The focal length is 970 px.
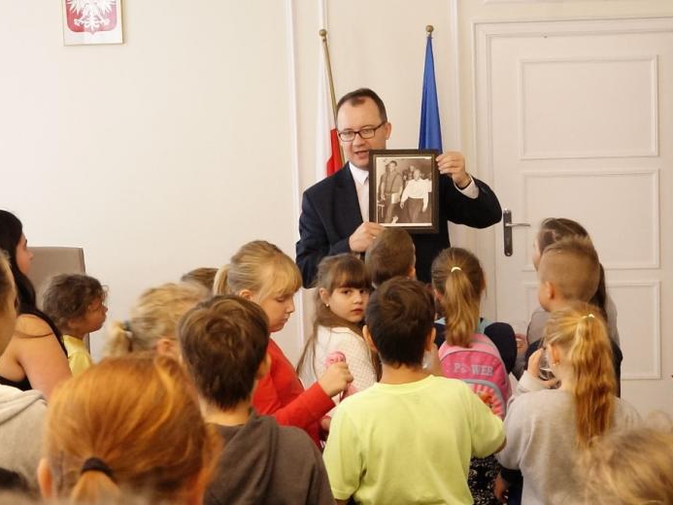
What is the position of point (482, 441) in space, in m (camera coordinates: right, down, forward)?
(0.40, 0.51, 2.65)

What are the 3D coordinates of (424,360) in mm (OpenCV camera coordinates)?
(277, 339, 3045)

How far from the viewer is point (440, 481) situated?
2588 mm

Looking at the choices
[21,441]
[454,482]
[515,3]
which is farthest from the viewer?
[515,3]

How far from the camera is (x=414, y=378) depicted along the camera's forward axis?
2650 mm

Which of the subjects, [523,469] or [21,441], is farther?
[523,469]

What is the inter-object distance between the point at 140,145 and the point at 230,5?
1076mm

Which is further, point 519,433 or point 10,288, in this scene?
point 519,433

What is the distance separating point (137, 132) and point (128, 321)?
11.8 feet

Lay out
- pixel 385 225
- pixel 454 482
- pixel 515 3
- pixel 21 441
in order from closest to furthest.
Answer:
pixel 21 441
pixel 454 482
pixel 385 225
pixel 515 3

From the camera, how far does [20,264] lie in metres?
3.21

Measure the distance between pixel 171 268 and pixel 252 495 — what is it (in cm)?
437

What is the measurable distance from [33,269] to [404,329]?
12.3 ft

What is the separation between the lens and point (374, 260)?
361 centimetres

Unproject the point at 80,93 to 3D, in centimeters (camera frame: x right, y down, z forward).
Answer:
(-167, -103, 631)

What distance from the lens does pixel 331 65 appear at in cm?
618

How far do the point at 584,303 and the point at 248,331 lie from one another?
1.18 m

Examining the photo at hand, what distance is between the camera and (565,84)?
20.4ft

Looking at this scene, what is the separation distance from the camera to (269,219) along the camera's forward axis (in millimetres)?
6305

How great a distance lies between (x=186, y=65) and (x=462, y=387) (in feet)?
13.6

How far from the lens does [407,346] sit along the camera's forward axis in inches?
104

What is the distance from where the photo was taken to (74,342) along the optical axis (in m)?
3.49

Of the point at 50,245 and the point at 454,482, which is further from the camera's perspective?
the point at 50,245
